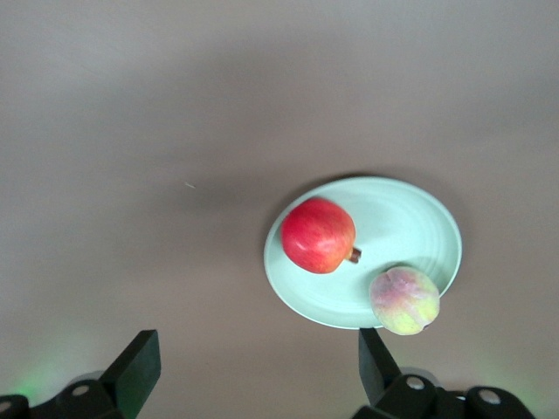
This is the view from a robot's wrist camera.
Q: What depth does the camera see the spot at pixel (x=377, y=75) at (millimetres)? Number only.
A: 316
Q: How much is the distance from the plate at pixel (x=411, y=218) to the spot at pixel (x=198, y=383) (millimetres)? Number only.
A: 468
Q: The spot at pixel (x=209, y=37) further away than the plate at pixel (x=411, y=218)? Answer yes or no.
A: no
